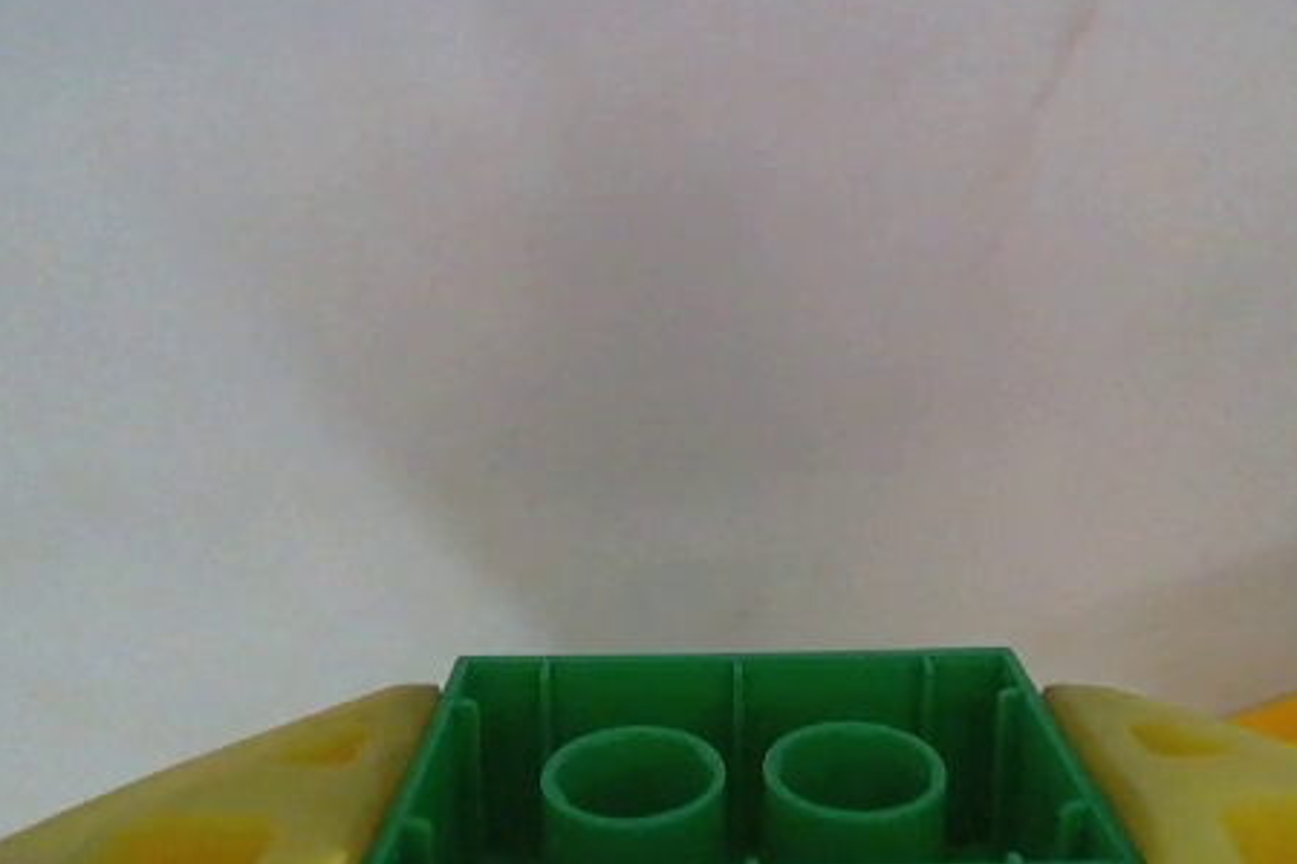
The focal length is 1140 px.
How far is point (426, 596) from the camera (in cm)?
13.6
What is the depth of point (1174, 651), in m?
0.145
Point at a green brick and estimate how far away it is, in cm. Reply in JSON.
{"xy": [636, 839], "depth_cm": 7.1}
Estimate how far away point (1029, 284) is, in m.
0.139
